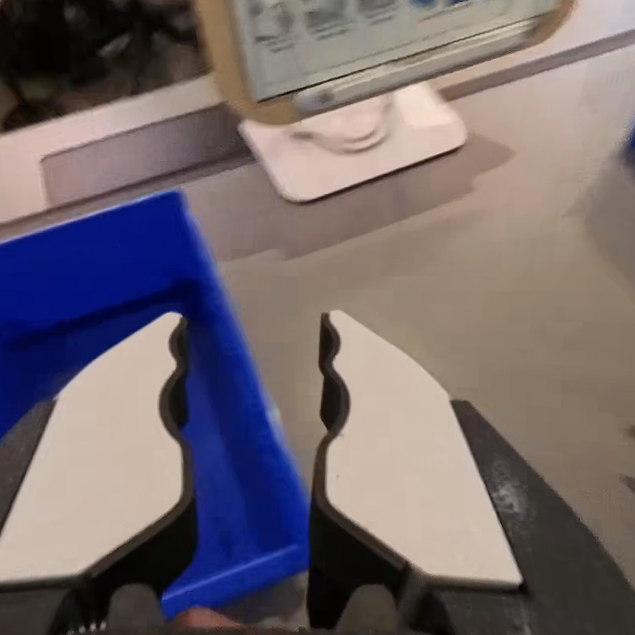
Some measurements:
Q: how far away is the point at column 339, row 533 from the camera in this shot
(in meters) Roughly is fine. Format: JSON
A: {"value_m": 0.07}
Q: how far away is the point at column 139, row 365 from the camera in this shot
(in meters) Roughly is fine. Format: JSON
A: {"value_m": 0.10}
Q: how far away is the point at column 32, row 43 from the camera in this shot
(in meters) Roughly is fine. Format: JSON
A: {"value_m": 1.81}
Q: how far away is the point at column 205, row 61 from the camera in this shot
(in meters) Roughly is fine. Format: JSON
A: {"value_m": 1.89}
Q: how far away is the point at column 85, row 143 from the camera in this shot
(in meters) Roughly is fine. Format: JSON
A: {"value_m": 0.55}
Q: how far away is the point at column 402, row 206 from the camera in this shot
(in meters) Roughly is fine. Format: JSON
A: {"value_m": 0.50}
